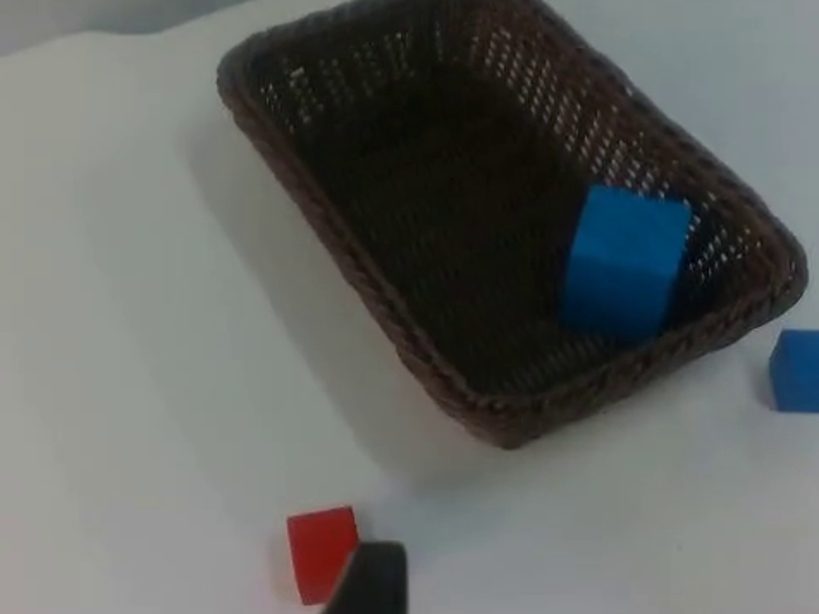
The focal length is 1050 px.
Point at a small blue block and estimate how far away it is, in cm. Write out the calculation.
Pixel: (812, 372)
Edge pixels: (812, 331), (812, 411)
Size in the image = 411 - 331 = 80 px
Physical size ~ 3.8 cm
Depth = focal length * physical size / size in the image = 1050 * 3.8 / 80 = 49.9 cm
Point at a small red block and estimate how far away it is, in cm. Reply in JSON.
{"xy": [322, 535], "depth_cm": 44.0}
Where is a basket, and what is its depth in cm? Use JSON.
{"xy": [434, 116], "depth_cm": 63.7}
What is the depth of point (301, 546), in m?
0.438
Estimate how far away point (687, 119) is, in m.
0.644
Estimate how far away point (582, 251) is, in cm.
48.7
